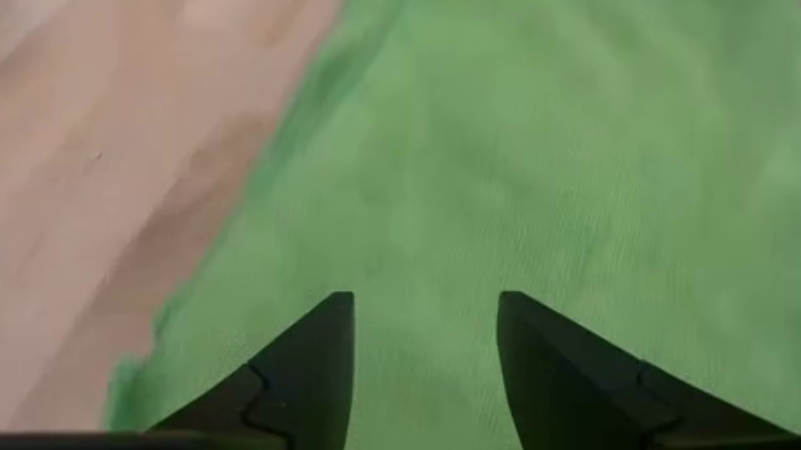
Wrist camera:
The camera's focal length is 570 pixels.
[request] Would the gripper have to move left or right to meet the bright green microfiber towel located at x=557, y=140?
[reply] right
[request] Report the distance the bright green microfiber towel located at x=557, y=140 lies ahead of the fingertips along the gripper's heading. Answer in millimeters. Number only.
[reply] 117
